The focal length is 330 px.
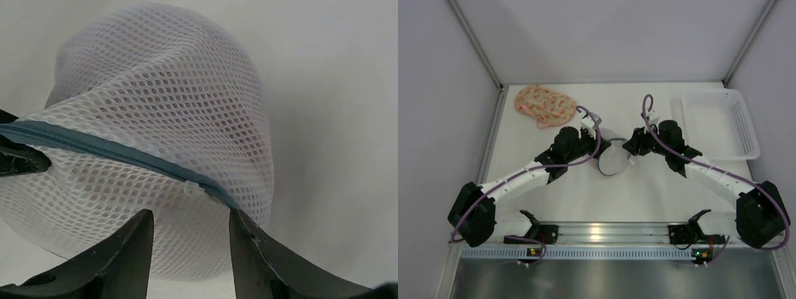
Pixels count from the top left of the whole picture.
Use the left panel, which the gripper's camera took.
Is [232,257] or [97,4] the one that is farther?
[97,4]

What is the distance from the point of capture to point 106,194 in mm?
152

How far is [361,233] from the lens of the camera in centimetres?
24.1

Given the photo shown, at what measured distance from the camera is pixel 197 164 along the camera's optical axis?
0.152 m

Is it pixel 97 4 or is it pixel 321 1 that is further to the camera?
pixel 97 4

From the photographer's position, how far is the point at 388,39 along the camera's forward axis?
0.274 meters

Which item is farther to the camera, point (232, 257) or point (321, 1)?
point (321, 1)

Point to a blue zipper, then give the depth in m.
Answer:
[98, 146], 0.137 m

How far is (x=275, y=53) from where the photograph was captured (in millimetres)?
312

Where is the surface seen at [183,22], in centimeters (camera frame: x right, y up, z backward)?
(-0.9, 7.2, -19.5)

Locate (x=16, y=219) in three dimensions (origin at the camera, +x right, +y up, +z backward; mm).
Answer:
(-95, -36, -169)

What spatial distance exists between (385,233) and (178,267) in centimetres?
15.3

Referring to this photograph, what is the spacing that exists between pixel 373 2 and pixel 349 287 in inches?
11.55

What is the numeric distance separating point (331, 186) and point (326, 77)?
0.093 m

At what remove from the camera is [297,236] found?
0.259 metres

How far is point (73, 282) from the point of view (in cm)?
6.9

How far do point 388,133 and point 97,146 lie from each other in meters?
0.220

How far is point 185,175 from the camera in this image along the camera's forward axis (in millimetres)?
149
